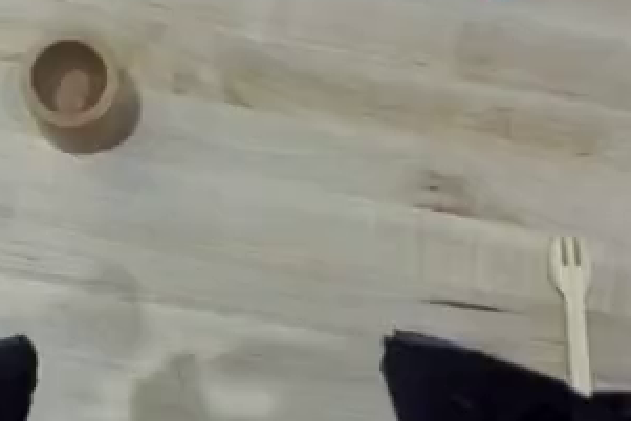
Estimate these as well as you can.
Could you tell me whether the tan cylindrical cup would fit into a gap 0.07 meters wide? yes
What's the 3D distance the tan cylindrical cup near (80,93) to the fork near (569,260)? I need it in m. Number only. 0.329
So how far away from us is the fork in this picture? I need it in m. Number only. 0.496
